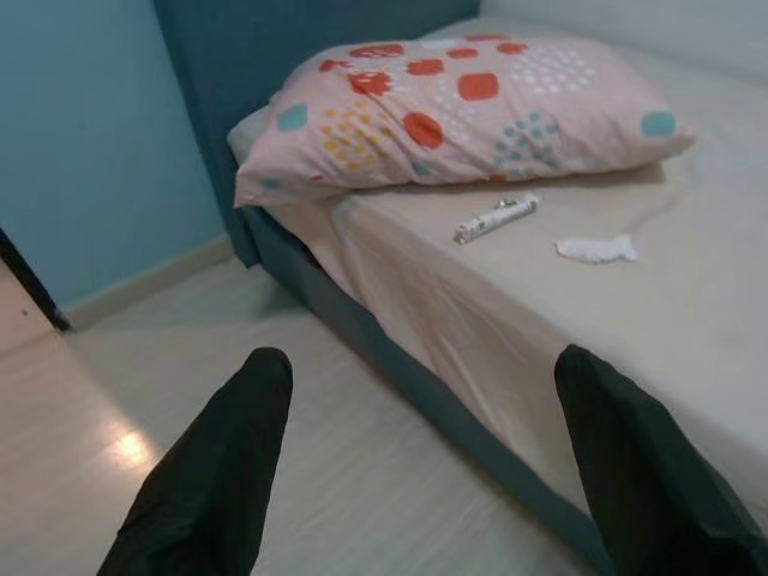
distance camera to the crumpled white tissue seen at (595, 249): 64 centimetres
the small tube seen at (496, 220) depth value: 70 centimetres
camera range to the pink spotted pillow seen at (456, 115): 71 centimetres
